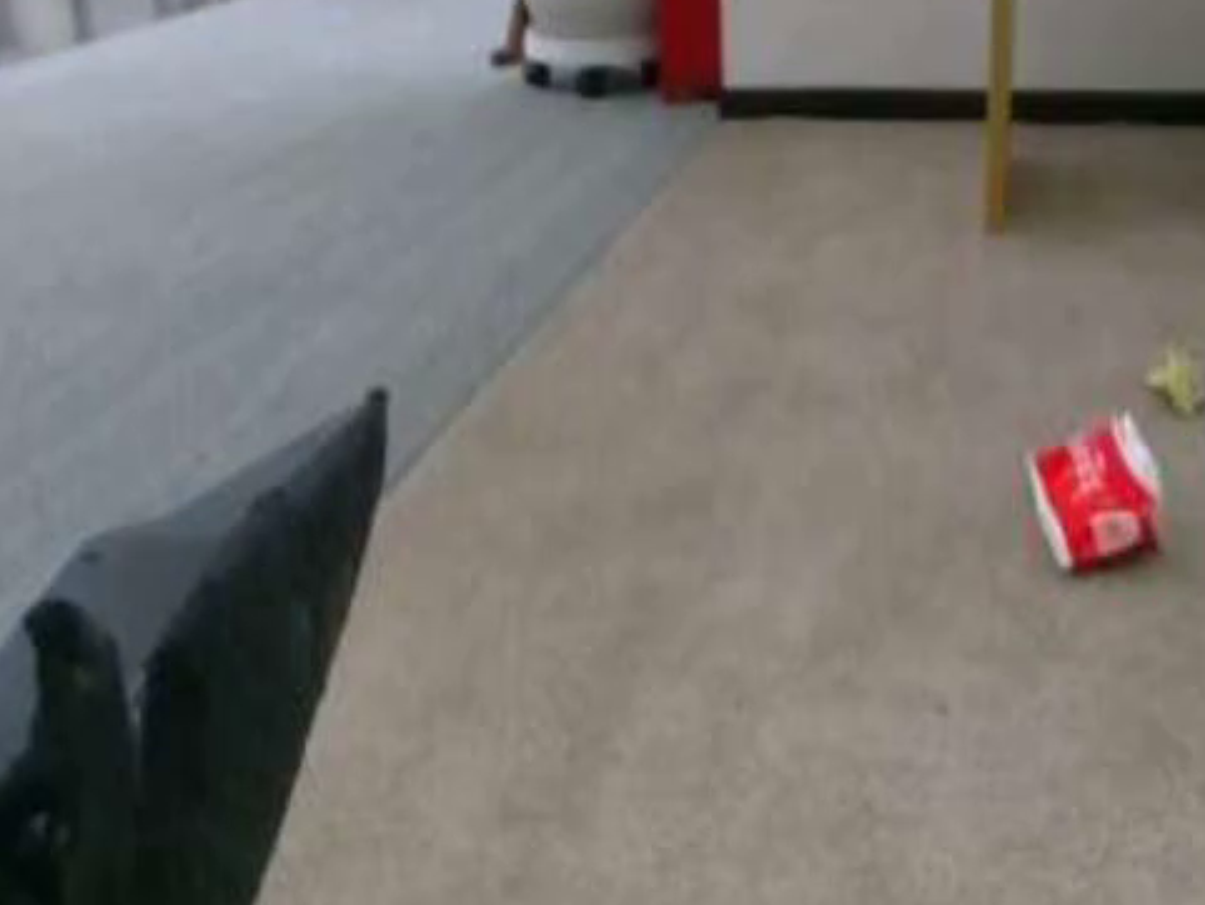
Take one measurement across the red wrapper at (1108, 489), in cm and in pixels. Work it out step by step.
Physical size ~ 10.4 cm
Edge pixels: (1038, 514), (1159, 472)
Size in pixels = sqrt((1159 - 1038)**2 + (514 - 472)**2) = 128 px
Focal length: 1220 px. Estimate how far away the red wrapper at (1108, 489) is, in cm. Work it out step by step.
Depth = focal length * physical size / size in pixels = 1220 * 10.4 / 128 = 99.1 cm
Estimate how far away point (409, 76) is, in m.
2.919
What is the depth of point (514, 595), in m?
1.026
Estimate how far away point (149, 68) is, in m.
3.169
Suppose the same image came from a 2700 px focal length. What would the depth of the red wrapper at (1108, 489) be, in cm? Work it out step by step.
Depth = focal length * physical size / size in pixels = 2700 * 10.4 / 128 = 219.4 cm
